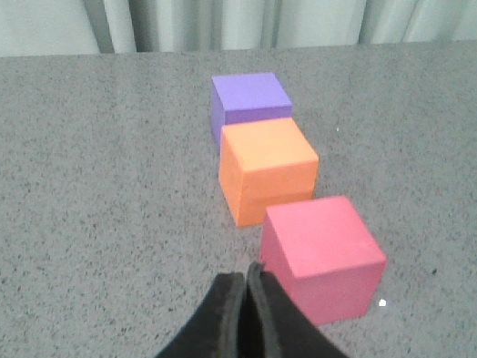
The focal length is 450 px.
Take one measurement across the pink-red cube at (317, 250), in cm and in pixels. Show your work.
Real span ≈ 8.8 cm
Edge pixels: (287, 204), (360, 315)
Span in the image = sqrt((360 - 287)^2 + (315 - 204)^2) = 133 px
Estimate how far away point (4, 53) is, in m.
0.549
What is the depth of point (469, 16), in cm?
66.0
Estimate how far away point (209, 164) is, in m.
0.415
